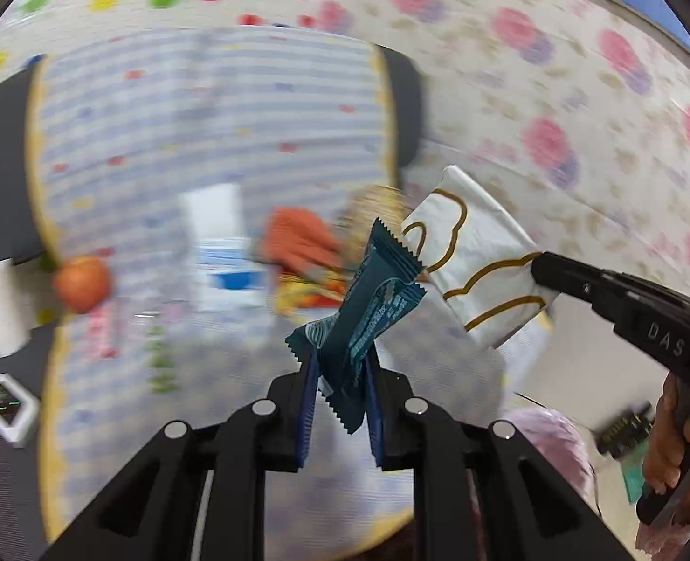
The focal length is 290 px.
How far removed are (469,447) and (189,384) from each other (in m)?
0.210

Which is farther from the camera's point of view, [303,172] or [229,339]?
[303,172]

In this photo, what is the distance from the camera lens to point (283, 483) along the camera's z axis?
0.477 ft

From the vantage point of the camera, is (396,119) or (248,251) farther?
(396,119)

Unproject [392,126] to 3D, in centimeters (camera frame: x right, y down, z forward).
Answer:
(8.9, -28.6, 47.3)

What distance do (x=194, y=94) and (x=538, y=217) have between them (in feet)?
2.233

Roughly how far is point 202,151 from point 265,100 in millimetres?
116

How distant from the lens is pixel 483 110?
1.625 ft

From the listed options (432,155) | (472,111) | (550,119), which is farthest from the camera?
(432,155)

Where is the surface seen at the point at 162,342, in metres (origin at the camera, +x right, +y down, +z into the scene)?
(-0.171, 0.058, 0.227)

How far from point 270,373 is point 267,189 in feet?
0.935

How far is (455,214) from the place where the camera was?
18.5 cm

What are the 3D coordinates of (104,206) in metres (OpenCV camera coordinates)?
(-0.295, -0.093, 0.253)

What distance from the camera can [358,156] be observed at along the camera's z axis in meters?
0.463

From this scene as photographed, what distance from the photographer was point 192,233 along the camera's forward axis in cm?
32.4

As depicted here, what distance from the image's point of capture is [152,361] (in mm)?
208

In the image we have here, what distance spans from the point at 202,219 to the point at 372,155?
12.27 inches

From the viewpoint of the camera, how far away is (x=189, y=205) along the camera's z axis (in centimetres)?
30.7

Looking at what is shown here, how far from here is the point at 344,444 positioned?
17.7 centimetres

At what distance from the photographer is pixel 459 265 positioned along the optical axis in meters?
0.177

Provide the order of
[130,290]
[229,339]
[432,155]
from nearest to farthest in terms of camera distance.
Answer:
[229,339] < [130,290] < [432,155]

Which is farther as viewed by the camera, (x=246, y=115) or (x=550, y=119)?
(x=550, y=119)

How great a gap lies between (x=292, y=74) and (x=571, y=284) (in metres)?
0.432
